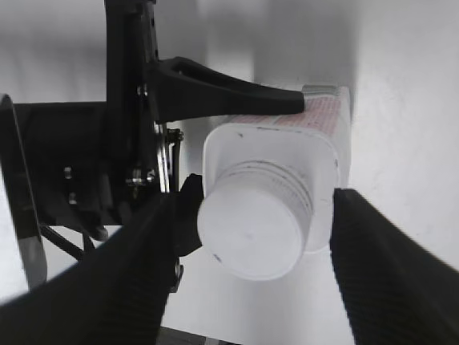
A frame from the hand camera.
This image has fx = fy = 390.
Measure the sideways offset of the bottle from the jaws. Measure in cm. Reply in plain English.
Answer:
Maybe 0.7 cm right.
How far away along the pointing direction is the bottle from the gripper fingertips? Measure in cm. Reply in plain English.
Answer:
Approximately 2.6 cm.
